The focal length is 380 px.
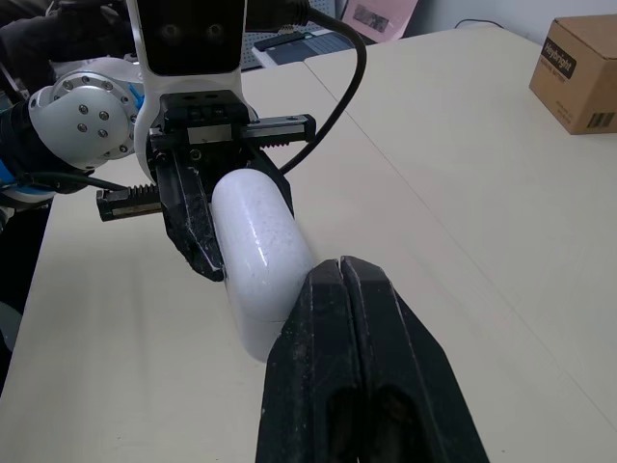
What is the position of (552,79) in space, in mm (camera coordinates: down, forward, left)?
(-205, 499, -327)

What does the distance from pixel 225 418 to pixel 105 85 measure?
8.74 inches

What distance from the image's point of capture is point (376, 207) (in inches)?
15.64

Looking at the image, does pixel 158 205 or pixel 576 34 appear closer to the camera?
pixel 158 205

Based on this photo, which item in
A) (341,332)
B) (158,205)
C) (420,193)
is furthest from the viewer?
(420,193)

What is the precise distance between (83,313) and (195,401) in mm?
139

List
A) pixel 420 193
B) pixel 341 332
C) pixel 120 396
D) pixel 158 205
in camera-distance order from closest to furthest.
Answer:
pixel 341 332, pixel 158 205, pixel 120 396, pixel 420 193

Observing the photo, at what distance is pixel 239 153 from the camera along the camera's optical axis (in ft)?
0.572

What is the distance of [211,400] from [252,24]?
0.762ft

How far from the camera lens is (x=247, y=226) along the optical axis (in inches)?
3.80

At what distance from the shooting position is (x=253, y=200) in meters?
0.109

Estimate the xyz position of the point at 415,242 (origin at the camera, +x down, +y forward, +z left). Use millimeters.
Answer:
(10, 359, -102)

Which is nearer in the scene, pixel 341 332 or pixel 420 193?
pixel 341 332

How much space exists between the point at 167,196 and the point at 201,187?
0.043 feet

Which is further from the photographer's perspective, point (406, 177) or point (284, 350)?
point (406, 177)

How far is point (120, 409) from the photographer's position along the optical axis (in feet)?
0.848

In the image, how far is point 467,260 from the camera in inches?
13.36

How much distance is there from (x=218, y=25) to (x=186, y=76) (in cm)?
2.7

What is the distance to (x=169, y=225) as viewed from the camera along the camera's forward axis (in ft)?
0.463

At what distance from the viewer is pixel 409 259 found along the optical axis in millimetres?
343

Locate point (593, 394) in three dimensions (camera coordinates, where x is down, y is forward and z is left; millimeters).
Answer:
(108, 248, -189)

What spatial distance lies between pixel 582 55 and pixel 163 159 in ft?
1.667

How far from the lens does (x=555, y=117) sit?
0.500 metres
